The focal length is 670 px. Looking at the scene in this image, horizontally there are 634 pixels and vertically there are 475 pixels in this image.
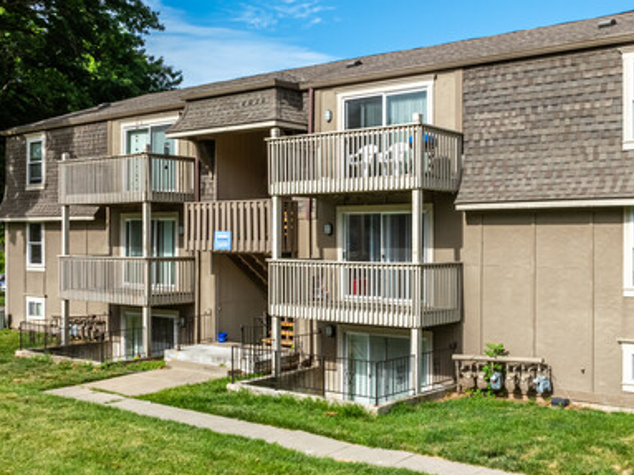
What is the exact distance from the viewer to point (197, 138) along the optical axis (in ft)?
55.5

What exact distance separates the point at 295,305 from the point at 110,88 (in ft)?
59.8

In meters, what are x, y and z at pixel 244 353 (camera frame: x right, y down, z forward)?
(-1.61, 2.63, 15.73)

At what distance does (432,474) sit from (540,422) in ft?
9.05

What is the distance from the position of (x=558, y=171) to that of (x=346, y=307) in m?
4.75

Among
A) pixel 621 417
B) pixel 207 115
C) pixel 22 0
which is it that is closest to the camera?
pixel 621 417

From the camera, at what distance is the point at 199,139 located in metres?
17.2

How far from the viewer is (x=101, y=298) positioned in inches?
732

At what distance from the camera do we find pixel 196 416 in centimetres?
1130

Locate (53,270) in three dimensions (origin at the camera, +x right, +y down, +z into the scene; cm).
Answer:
(-828, 104, 2277)

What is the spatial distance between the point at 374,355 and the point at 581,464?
682 centimetres

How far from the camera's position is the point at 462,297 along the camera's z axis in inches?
505

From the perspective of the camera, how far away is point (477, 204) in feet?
40.2

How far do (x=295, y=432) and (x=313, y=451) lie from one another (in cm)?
105

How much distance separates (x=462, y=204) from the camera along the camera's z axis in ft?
40.9

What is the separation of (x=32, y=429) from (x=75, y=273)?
9815mm

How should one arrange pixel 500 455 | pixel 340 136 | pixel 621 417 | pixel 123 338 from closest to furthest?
pixel 500 455 → pixel 621 417 → pixel 340 136 → pixel 123 338

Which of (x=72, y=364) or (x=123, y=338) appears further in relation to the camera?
(x=123, y=338)

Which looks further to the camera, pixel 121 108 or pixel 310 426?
pixel 121 108

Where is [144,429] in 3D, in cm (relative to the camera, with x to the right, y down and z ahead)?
(-245, 277, 1018)

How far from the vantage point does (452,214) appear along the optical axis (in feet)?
42.8

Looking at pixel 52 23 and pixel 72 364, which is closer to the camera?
pixel 72 364

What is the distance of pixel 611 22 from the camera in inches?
496
